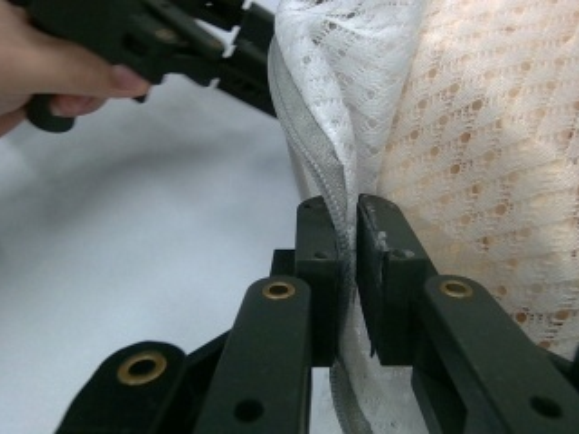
Input: what is distance of pixel (337, 122) to the camera
Reply in plain English.
Output: Relative to the camera, pixel (337, 122) sits at a depth of 10.3 centimeters.
Input: How far off is pixel (400, 69) from whoever took this picture? Reply in plain English.
Output: Pixel (400, 69) has a depth from the camera of 11.1 centimeters.
Input: How far into the scene is pixel (15, 190), counting from the camera? Reply in plain English.
Output: In this image, the depth of pixel (15, 190) is roughly 29.3 centimeters.
Input: i need the depth for pixel (44, 360)
Reply in plain English.
Output: From where the picture was taken, pixel (44, 360) is about 21.6 centimeters away.
Input: Find the distance between pixel (382, 174) and the camera. Reply in plain English.
Output: The camera's distance to pixel (382, 174) comes out to 11.5 centimeters.
Input: I need to know: is pixel (322, 109) over 20 centimeters from the camera?
Output: no
Input: How far does pixel (380, 154) lie from the point of view of this shot? Reply in plain English.
Output: Seen from the camera, pixel (380, 154) lies at a depth of 11.4 centimeters.
